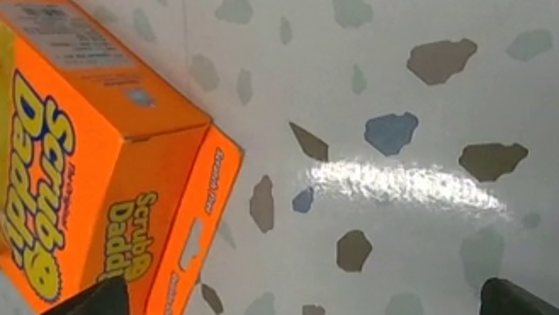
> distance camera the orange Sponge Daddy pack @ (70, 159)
Roughly 232 millimetres
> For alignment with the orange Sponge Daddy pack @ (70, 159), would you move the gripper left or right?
Left
